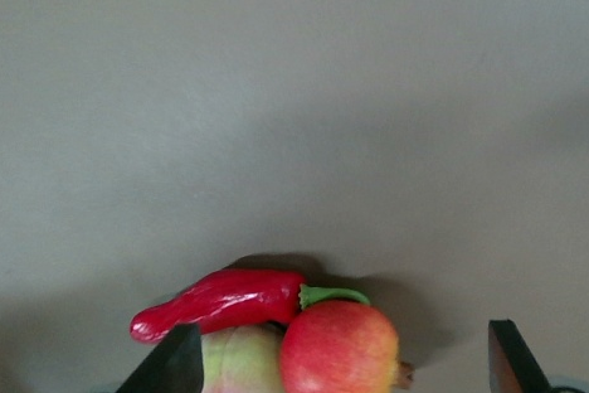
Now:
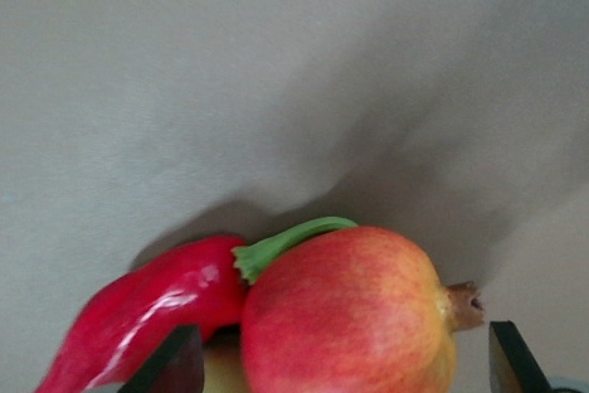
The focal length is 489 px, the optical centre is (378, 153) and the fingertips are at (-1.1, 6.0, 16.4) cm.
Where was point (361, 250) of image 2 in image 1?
[367, 323]
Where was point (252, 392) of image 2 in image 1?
[281, 365]
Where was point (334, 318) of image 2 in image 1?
[339, 352]
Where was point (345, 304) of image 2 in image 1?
[348, 348]
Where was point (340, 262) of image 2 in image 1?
[353, 325]
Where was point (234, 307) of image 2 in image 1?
[289, 317]
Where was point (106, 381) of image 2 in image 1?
[207, 322]
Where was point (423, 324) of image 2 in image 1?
[379, 375]
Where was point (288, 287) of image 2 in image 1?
[325, 325]
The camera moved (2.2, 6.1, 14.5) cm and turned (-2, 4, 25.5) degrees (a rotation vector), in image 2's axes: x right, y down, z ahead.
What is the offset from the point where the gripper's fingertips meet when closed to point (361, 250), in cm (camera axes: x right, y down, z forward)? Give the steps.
Match in image 1: (367, 323)
Lens distortion: small
With the camera's turn undone = (367, 323) rotated by (2, -4, -25.5) degrees = (404, 300)
Parallax in y = 300 - 250 = 50 px
Pixels from centre = 300 - 153 = 147 px
Depth = (focal length * move down - pixels from centre * move ahead) / parallax = (489 * 6.1 - 147 * 14.5) / 50 = (2982.9 - 2131.5) / 50 = 851.4 / 50 = 17.0 cm
Right of the camera = (x - centre x) * depth / focal length = (361 - 378) * 17.0 / 489 = -0.6 cm
Down from the camera = (y - centre y) * depth / focal length = (250 - 153) * 17.0 / 489 = 3.4 cm
From the fingertips = (right, down, depth) - fingertips = (-0.6, 3.4, 17.0) - (-1.1, 6.0, 16.4) = (0.5, -2.6, 0.6) cm
Between the fingers? no
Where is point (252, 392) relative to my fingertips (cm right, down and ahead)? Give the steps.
Match in image 1: (281, 365)
Lens distortion: small
With the camera's turn undone = (281, 365) rotated by (2, -4, -25.5) degrees = (345, 376)
Parallax in x = 345 - 252 = 93 px
Pixels from centre = 345 - 378 = -33 px
Depth = (focal length * move right - pixels from centre * move ahead) / parallax = (489 * 2.2 - (-33) * 14.5) / 93 = (1075.8 - (-478.5)) / 93 = 1554.3 / 93 = 16.7 cm
Right of the camera = (x - centre x) * depth / focal length = (252 - 378) * 16.7 / 489 = -4.3 cm
Down from the camera = (y - centre y) * depth / focal length = (392 - 153) * 16.7 / 489 = 8.2 cm
From the fingertips = (right, down, depth) - fingertips = (-4.3, 8.2, 16.7) - (-1.1, 6.0, 16.4) = (-3.2, 2.2, 0.3) cm
Between the fingers? no
